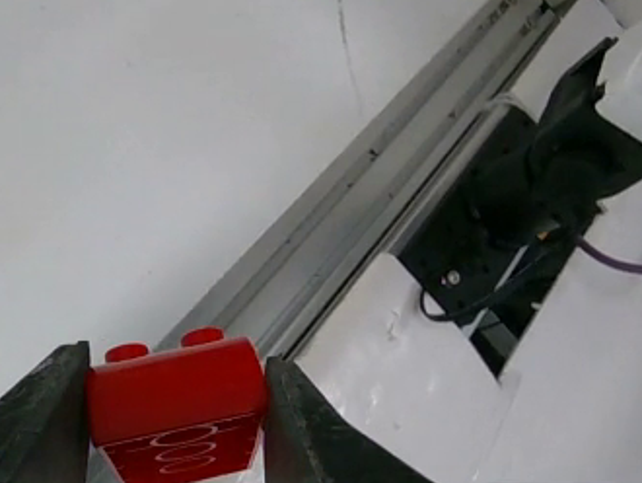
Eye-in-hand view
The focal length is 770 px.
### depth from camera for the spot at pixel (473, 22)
68.6 centimetres

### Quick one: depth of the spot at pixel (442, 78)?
65.6 centimetres

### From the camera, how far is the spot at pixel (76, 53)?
45.8 centimetres

